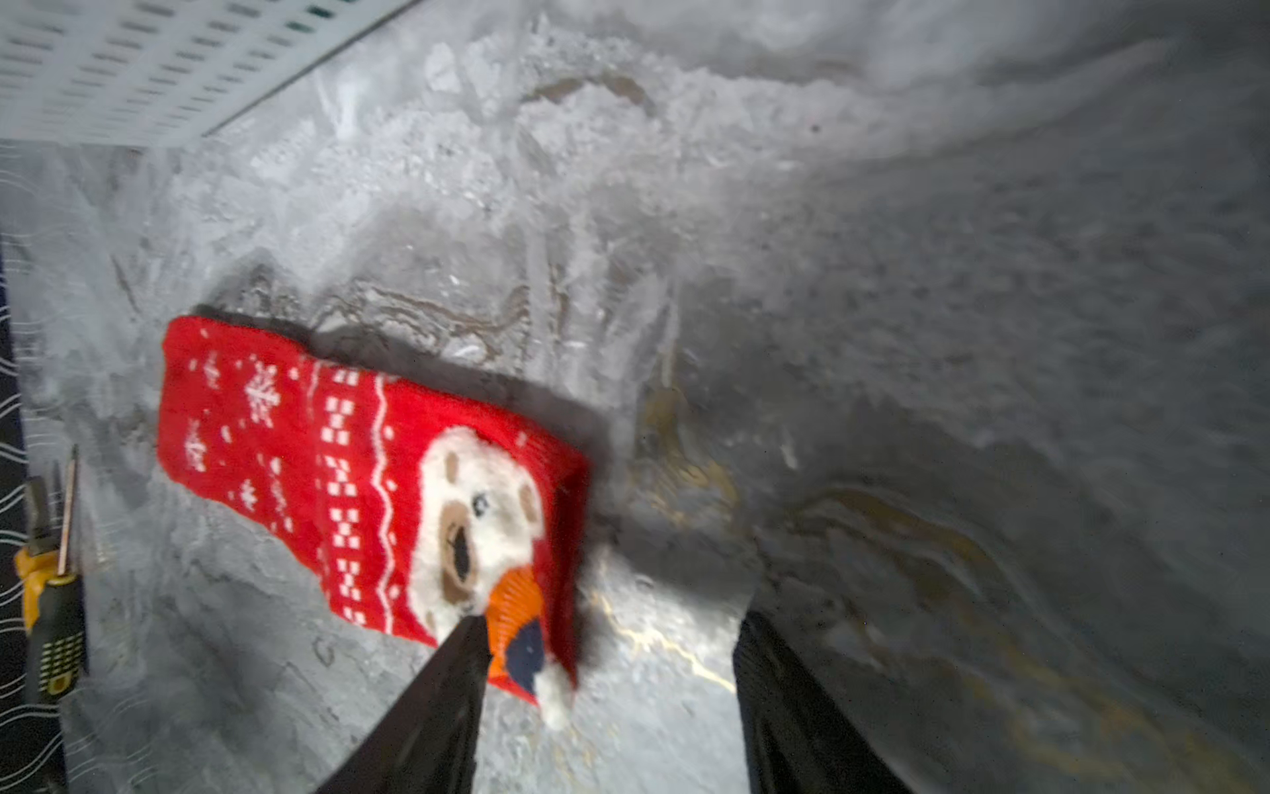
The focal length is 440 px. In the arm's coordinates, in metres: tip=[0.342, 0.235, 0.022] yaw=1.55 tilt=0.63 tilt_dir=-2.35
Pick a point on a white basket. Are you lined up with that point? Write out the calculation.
White basket: pixel (129, 73)
Going straight down, the gripper lands at: (645, 617)
Error right in the image ≈ -0.164 m
Error up in the image ≈ 0.143 m
Image right, in the arm's axes = (cos(yaw), sin(yaw)) = (cos(1.55), sin(1.55)) = (0.021, 1.000)
Image up, in the arm's axes = (-sin(yaw), cos(yaw)) = (-1.000, 0.021)
Move = error right × image right + error up × image up = -0.164 × (0.021, 1.000) + 0.143 × (-1.000, 0.021) = (-0.146, -0.161) m
Goal = tip + move = (0.342, 0.235) + (-0.146, -0.161) = (0.196, 0.074) m
Distance to move = √((-0.146)² + (-0.161)²) = 0.217 m
Lined up (within 0.02 m)? 0.217 ≥ 0.02, so no
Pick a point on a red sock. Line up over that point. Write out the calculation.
Red sock: pixel (412, 489)
Going straight down, the gripper lands at: (645, 617)
Error right in the image ≈ -0.071 m
Error up in the image ≈ 0.022 m
Image right, in the arm's axes = (cos(yaw), sin(yaw)) = (cos(1.55), sin(1.55)) = (0.021, 1.000)
Image up, in the arm's axes = (-sin(yaw), cos(yaw)) = (-1.000, 0.021)
Move = error right × image right + error up × image up = -0.071 × (0.021, 1.000) + 0.022 × (-1.000, 0.021) = (-0.023, -0.071) m
Goal = tip + move = (0.342, 0.235) + (-0.023, -0.071) = (0.319, 0.164) m
Distance to move = √((-0.023)² + (-0.071)²) = 0.075 m
Lined up before the move (within 0.02 m)? 0.075 ≥ 0.02, so no
